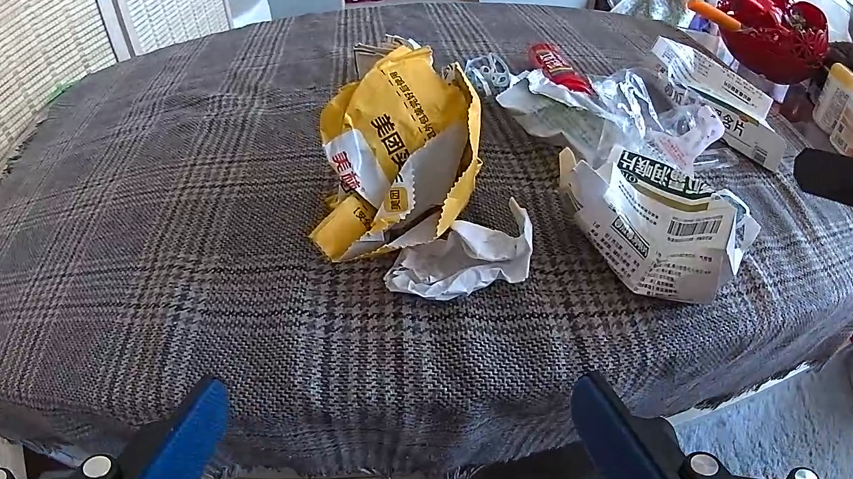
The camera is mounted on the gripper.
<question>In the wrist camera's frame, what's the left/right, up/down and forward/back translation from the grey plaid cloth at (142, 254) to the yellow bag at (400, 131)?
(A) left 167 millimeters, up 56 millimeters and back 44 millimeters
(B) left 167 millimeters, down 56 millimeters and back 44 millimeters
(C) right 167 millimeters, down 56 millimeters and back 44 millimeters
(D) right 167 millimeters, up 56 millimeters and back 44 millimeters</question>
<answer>(D)</answer>
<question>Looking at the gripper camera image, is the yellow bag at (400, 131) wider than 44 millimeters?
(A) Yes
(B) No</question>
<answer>(A)</answer>
